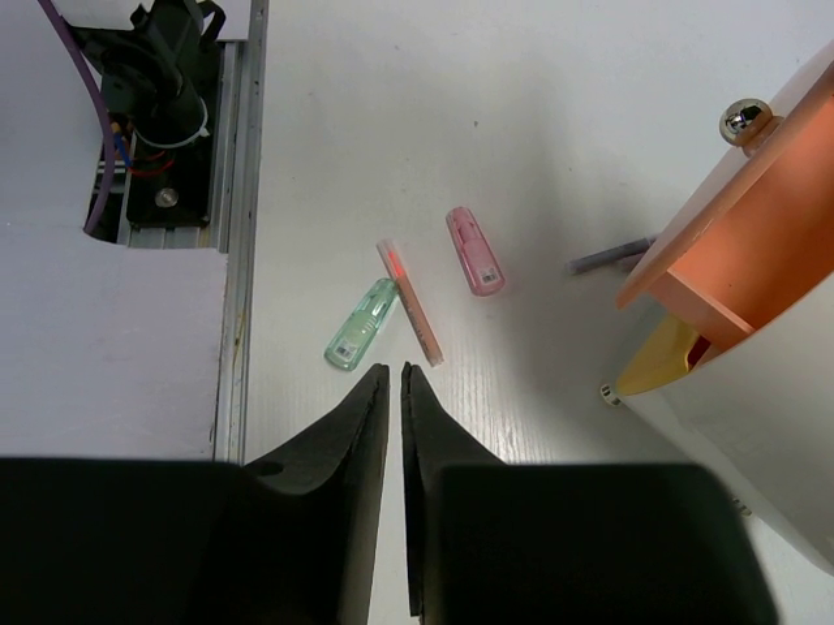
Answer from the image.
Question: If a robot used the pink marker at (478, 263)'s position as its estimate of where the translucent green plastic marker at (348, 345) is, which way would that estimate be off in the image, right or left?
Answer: right

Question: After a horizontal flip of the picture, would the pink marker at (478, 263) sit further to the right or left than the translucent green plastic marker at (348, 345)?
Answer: left

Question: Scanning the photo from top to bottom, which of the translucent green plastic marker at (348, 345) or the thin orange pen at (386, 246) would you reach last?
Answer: the translucent green plastic marker

